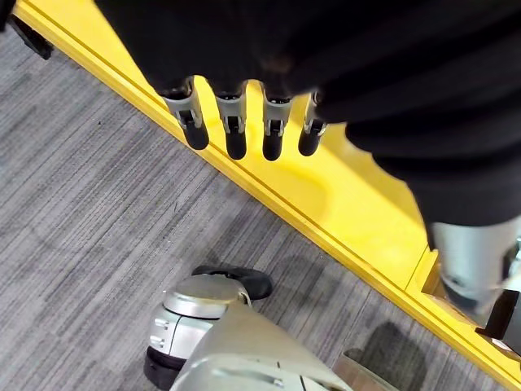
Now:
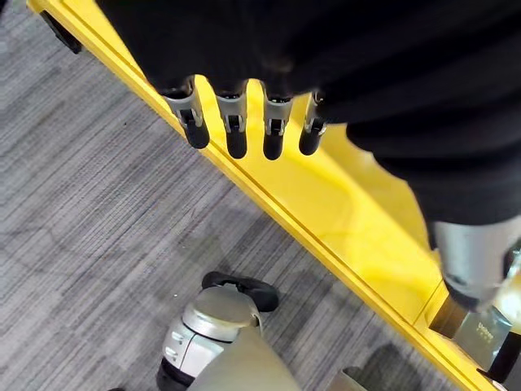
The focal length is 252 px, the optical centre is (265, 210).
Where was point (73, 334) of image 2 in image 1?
[59, 340]
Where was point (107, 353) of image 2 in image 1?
[97, 358]
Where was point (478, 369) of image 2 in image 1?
[476, 329]
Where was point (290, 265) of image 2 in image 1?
[279, 251]
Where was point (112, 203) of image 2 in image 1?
[91, 202]
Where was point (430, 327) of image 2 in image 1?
[422, 290]
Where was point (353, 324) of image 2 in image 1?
[349, 305]
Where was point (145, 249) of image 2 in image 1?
[129, 247]
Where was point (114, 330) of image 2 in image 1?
[102, 333]
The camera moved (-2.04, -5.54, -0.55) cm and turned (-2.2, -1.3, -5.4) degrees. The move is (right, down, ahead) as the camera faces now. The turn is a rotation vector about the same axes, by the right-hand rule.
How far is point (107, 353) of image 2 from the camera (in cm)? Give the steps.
Same point in image 1: (97, 358)
Lens distortion: small
Without the rotation = (97, 358) rotated by (2.2, 1.3, 5.4) degrees = (96, 328)
Disparity in y = 328 − 353 = -25 px
Pixels from centre = 328 − 210 = 118 px
Depth = (focal length × move down − pixels from centre × move ahead) / disparity = (252 × (-5.54) − 118 × (-0.55)) / (-25) = (-1396.08 − (-64.9)) / (-25) = -1331.18 / (-25) = 53.2 cm
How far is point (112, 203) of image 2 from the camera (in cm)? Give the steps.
Same point in image 1: (91, 202)
Lens distortion: small
Without the rotation = (91, 202) rotated by (2.2, 1.3, 5.4) degrees = (101, 177)
Disparity in y = 177 − 203 = -26 px
Pixels from centre = 177 − 210 = -33 px
Depth = (focal length × move down − pixels from centre × move ahead) / disparity = (252 × (-5.54) − (-33) × (-0.55)) / (-26) = (-1396.08 − 18.15) / (-26) = -1414.23 / (-26) = 54.4 cm
